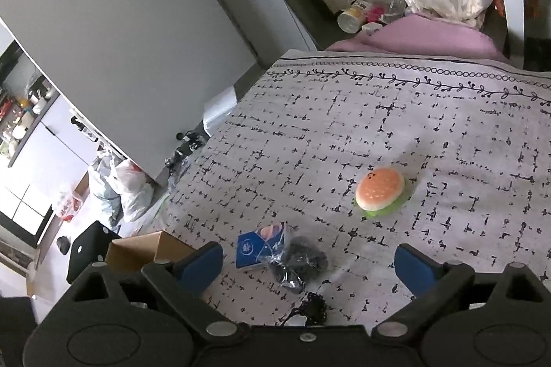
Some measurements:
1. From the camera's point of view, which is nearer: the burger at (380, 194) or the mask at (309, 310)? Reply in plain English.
the mask
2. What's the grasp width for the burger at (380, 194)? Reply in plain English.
About 5.9 cm across.
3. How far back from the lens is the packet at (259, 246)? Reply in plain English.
The packet at (259, 246) sits about 35.0 cm away.
